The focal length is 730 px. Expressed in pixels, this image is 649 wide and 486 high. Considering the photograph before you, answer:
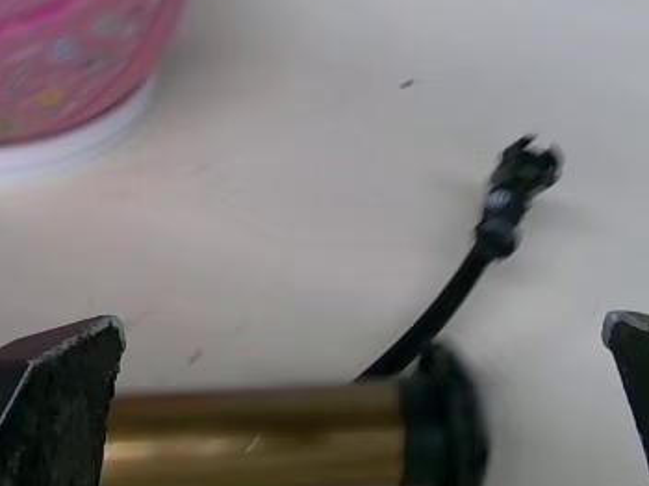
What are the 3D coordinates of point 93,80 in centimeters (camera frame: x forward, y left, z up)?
(27.7, 8.8, 6.2)

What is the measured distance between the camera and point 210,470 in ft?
0.596

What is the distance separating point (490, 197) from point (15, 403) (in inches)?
8.54

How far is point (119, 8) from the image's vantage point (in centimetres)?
26.2

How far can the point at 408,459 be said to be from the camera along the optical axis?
18.9 cm

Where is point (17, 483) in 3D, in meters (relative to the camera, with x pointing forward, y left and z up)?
(0.065, 0.029, -0.022)

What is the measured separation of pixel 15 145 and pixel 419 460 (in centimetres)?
20.9

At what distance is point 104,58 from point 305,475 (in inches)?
6.85

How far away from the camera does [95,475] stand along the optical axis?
0.285ft

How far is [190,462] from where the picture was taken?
18.1 cm

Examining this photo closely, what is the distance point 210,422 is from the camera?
185mm

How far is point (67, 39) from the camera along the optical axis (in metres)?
0.254

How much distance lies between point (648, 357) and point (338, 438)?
0.108 m

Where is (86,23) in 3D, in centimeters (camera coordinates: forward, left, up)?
(25.4, 8.3, 7.7)

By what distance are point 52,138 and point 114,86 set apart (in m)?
0.036

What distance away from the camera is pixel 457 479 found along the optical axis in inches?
7.29

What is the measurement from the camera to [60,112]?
28.0 centimetres
